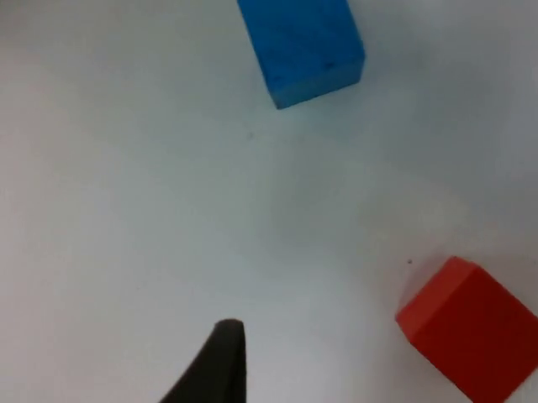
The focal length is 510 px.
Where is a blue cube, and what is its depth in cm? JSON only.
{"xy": [303, 46], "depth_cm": 24.5}
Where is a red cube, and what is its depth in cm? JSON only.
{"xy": [471, 332], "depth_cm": 23.0}
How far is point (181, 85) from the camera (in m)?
0.30
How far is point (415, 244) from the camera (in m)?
0.28
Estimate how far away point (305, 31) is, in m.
0.24
